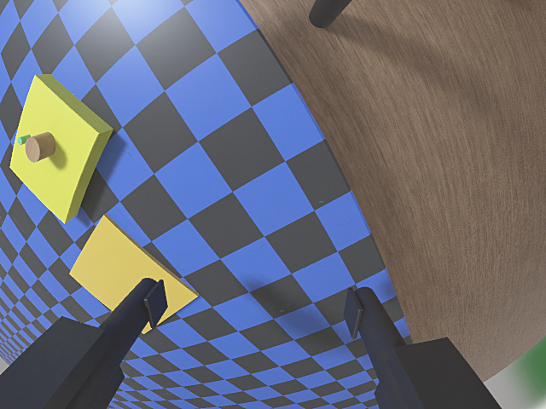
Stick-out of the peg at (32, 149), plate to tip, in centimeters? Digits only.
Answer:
1.7
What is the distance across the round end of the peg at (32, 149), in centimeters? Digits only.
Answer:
1.8
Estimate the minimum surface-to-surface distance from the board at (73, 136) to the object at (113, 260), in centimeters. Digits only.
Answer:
2.1
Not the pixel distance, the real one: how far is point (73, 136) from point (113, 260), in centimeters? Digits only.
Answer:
10.9
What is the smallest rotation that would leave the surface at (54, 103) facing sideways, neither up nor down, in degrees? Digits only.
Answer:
90
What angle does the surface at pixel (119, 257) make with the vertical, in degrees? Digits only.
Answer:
90
